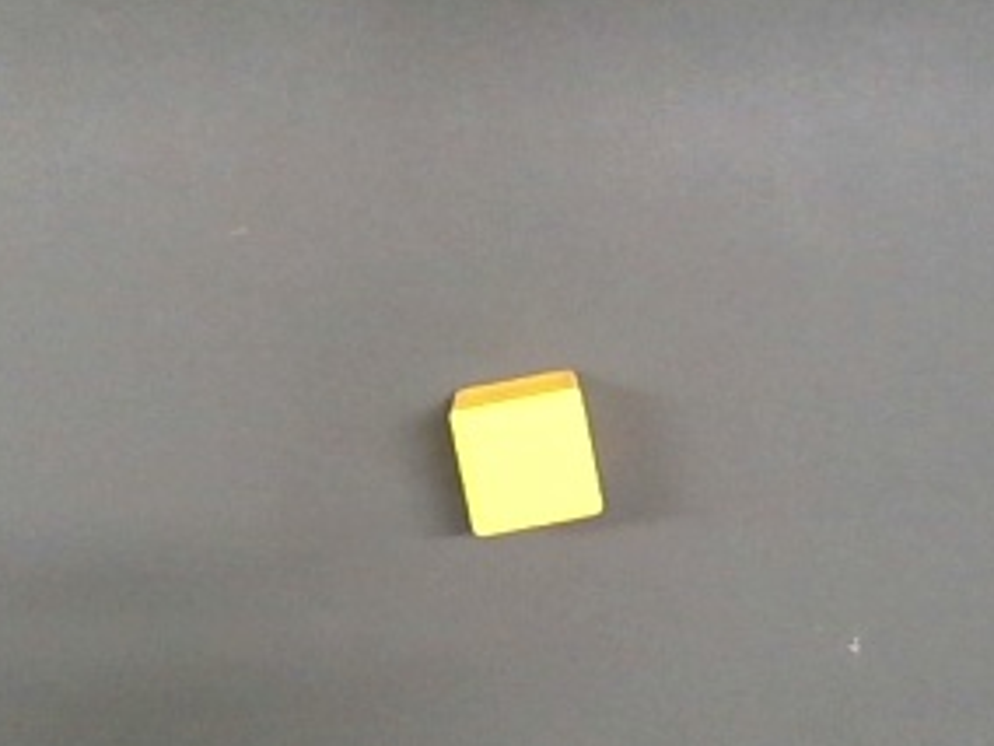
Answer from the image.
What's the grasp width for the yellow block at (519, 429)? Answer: 51 millimetres
